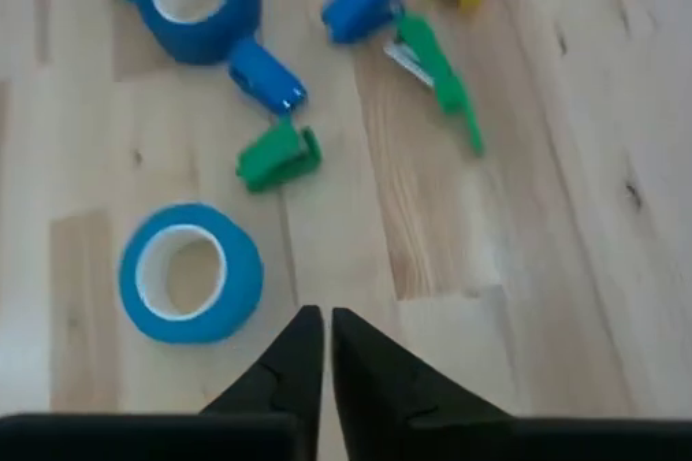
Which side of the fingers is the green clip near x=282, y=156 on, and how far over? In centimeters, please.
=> The left/right gap between the gripper fingers and the green clip near x=282, y=156 measures 1.2 centimetres to the left.
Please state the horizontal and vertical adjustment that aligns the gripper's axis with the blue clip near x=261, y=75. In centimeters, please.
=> To face the blue clip near x=261, y=75 head-on, the hand should translate 2.2 centimetres to the left and 5.7 centimetres up.
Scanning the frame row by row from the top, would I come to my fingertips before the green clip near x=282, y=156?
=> No.
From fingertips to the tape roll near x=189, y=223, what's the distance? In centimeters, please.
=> The tape roll near x=189, y=223 sits 11.0 centimetres from the gripper's fingertips.
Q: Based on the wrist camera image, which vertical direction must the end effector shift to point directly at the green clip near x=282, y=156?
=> To be aimed dead at the green clip near x=282, y=156, I should move in my camera view up.
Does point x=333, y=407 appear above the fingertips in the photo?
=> No.
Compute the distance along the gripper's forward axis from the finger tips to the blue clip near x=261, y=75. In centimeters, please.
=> Along the tool axis, the blue clip near x=261, y=75 sits beyond the tool tip by 13.1 centimetres.
